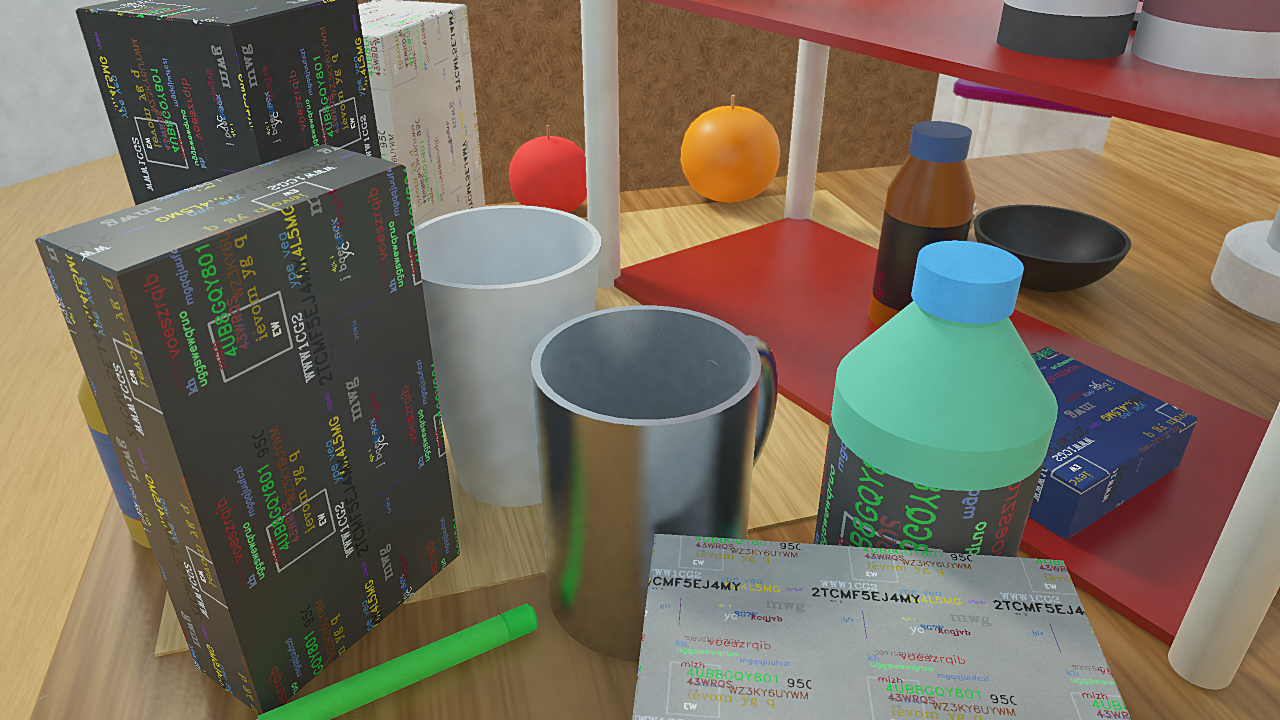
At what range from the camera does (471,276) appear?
15.75 inches

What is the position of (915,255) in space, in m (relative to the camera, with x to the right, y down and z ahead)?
(0.149, -0.057, 0.488)

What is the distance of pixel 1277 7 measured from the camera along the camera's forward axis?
0.971 ft

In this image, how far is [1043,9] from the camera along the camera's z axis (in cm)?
32.8

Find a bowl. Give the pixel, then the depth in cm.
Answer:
(1054, 242), 61.0 cm

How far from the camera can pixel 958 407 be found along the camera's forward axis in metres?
0.26

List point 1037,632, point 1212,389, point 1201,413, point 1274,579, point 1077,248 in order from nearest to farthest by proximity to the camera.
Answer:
point 1037,632, point 1274,579, point 1201,413, point 1212,389, point 1077,248

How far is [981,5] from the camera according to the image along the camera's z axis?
0.42 meters

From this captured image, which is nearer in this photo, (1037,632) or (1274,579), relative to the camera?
(1037,632)

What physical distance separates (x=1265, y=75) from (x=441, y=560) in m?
0.34

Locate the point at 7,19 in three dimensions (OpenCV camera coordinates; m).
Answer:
(-1.889, -1.017, 2.694)

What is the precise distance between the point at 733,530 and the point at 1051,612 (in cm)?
10.1

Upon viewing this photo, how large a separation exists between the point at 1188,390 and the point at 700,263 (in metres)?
0.29

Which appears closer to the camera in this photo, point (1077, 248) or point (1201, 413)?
point (1201, 413)

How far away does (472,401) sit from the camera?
0.36 metres

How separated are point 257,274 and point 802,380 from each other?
296mm

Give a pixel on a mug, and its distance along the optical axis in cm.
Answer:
(641, 462), 27.6 cm

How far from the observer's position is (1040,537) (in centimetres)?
37.1

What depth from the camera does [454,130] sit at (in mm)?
569
